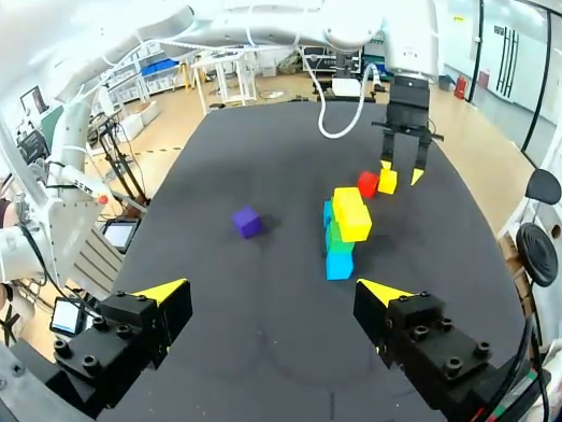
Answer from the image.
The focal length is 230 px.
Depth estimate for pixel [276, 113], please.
Roughly 634mm

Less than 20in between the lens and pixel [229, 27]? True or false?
True

